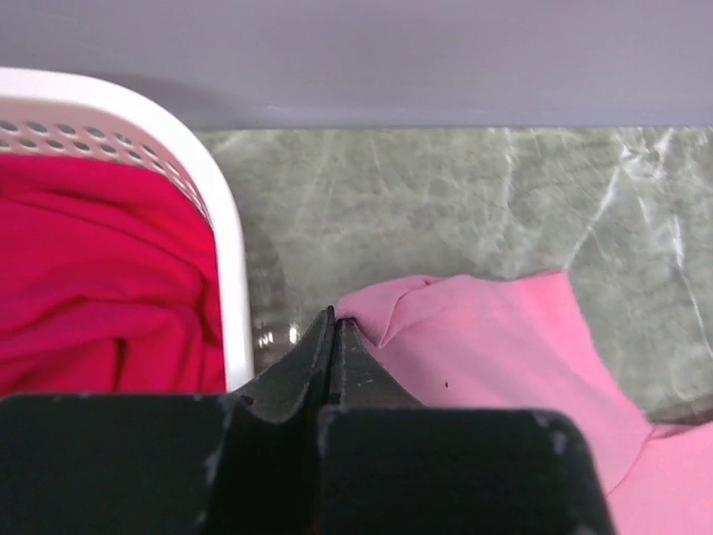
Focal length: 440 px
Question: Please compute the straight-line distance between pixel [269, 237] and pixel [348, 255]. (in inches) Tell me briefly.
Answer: Taking depth into account, pixel [269, 237] and pixel [348, 255] are 1.8 in apart.

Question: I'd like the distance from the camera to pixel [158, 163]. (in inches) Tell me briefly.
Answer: The depth of pixel [158, 163] is 7.3 in.

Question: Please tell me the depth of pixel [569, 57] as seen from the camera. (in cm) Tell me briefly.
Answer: In camera coordinates, pixel [569, 57] has a depth of 21.7 cm.

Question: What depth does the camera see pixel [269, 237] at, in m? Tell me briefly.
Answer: Along the camera's viewing axis, pixel [269, 237] is 0.246 m out.

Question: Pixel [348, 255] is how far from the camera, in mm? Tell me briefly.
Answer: From where the picture was taken, pixel [348, 255] is about 248 mm away.

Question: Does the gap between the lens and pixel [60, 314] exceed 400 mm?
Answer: no

